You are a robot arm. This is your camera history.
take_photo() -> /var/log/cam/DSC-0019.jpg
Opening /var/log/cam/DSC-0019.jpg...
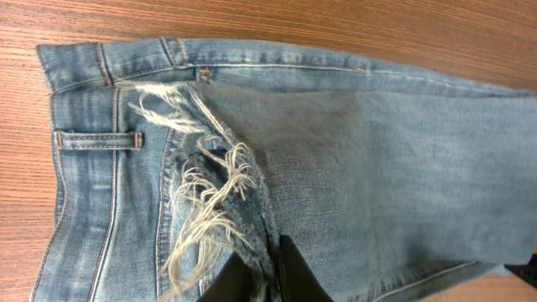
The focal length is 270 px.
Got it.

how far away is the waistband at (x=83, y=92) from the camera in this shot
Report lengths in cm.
19.8 cm
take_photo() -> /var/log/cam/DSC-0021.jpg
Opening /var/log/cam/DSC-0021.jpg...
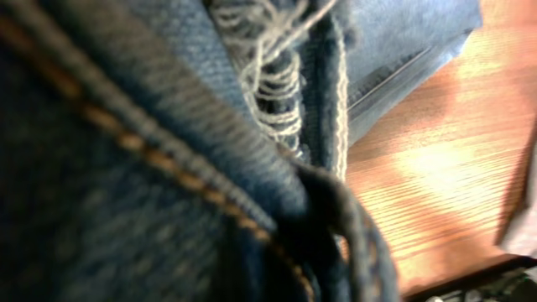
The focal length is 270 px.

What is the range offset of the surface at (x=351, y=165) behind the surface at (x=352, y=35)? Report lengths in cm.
7.4 cm
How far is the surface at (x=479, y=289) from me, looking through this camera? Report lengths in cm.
45.4 cm
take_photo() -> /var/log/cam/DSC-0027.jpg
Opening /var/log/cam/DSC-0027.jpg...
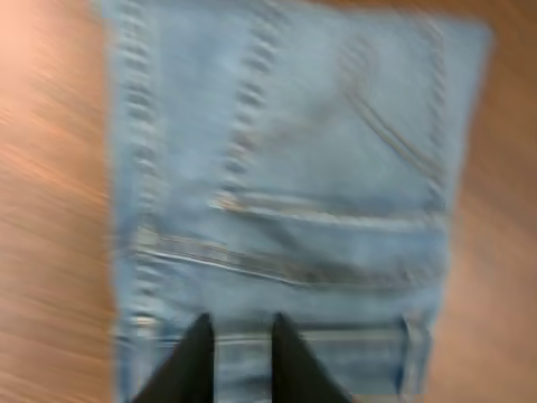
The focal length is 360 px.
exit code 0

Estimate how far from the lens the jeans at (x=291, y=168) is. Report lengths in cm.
25.8 cm
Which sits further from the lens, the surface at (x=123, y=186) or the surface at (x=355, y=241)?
the surface at (x=355, y=241)
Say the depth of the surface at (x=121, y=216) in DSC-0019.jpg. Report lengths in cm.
21.2 cm
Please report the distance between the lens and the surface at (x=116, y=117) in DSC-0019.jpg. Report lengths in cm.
20.4 cm
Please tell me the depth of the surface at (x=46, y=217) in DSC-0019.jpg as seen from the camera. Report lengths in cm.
21.2 cm
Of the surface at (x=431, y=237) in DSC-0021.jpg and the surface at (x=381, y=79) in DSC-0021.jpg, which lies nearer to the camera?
the surface at (x=381, y=79) in DSC-0021.jpg
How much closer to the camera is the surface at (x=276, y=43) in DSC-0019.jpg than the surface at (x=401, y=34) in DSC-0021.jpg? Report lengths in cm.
5.1 cm
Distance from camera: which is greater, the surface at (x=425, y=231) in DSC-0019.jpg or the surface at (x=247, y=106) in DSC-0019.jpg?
the surface at (x=425, y=231) in DSC-0019.jpg
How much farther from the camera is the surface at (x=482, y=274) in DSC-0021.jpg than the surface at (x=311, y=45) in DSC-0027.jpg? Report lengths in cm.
23.2 cm
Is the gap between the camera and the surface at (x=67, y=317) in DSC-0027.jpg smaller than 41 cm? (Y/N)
Y
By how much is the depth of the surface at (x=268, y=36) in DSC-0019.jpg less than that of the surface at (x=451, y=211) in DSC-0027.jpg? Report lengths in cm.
7.8 cm
